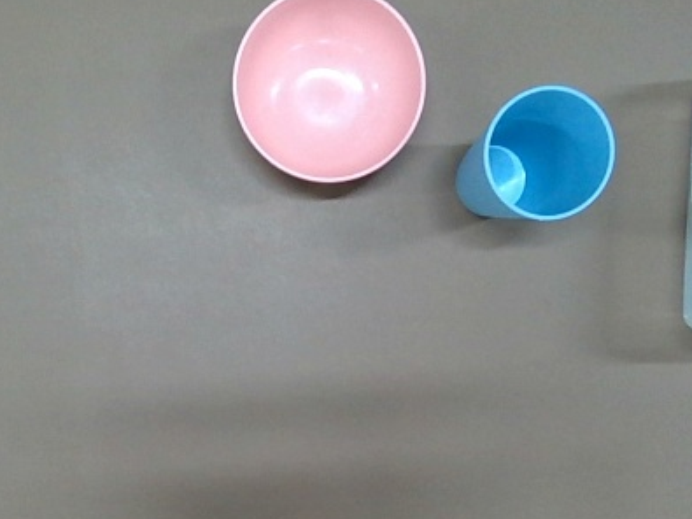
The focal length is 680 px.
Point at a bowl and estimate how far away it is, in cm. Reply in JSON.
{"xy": [330, 65], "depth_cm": 50.2}
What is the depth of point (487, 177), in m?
0.433
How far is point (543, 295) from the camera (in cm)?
53.6
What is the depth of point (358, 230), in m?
0.531
